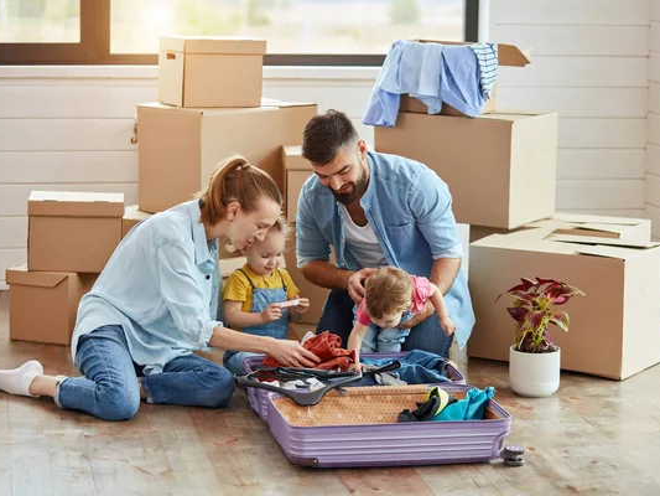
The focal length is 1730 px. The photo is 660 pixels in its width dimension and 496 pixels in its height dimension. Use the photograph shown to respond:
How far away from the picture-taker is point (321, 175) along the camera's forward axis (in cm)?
489

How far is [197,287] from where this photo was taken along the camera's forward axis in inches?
189

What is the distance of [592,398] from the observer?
5087 mm

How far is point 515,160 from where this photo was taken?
19.4 feet

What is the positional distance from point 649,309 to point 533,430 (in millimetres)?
961

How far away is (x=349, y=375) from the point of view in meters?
4.68

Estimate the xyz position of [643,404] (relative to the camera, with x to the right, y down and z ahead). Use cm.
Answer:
(90, 45, 500)

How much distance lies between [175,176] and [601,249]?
1.56 meters

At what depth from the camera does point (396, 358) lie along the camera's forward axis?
16.8 feet

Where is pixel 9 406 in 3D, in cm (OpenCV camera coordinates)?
(-90, 44, 487)

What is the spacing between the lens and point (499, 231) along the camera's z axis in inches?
240

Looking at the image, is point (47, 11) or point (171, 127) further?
point (47, 11)

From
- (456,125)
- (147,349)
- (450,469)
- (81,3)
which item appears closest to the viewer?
(450,469)

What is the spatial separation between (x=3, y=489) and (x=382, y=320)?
1.31 meters

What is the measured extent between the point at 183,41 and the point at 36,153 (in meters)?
1.33

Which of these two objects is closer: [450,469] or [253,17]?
[450,469]

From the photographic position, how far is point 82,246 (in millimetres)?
5929

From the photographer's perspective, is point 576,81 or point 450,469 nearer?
point 450,469

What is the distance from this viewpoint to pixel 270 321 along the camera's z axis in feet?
17.5

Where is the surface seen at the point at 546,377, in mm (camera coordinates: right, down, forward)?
(634, 379, 5071)

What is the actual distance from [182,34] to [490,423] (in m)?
3.58

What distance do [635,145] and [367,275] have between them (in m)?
2.89

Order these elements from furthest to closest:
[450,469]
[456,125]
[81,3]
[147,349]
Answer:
[81,3], [456,125], [147,349], [450,469]
